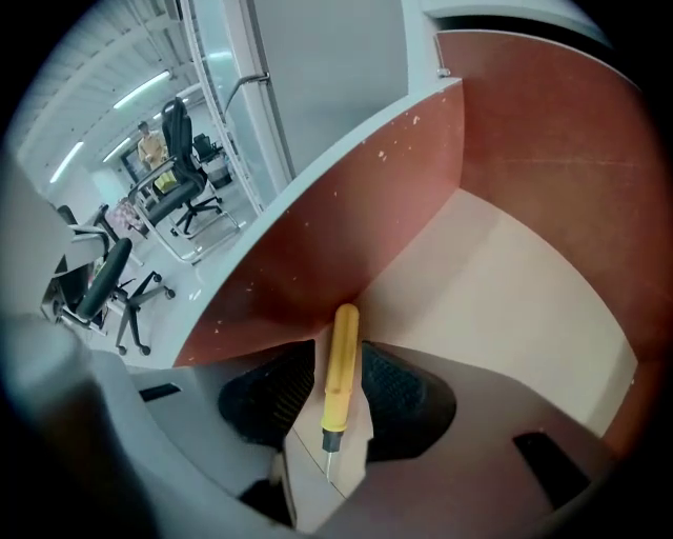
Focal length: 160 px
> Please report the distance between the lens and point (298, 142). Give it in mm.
300 mm
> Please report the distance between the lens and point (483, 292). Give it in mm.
86 mm
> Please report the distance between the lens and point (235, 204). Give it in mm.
1439 mm
